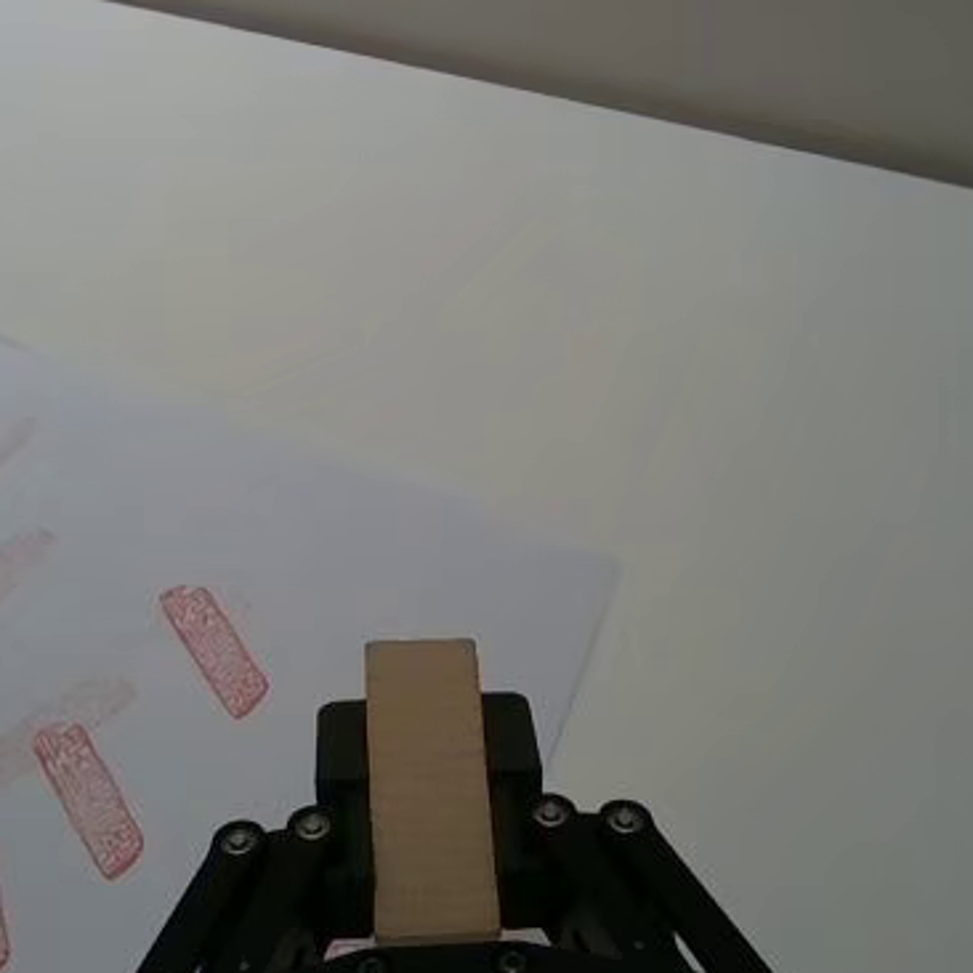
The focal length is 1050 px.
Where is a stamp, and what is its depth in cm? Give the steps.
Position in the image: (89, 793)
Opposite edges: (52, 727), (128, 868)
Span in pixels = sqrt((128 - 52)^2 + (868 - 727)^2) = 160 px
True span: about 3.9 cm
Depth = focal length * true span / span in pixels = 1050 * 3.9 / 160 = 25.6 cm
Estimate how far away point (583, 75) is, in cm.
38.3
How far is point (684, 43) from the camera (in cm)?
36.1
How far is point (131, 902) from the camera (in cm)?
23.4
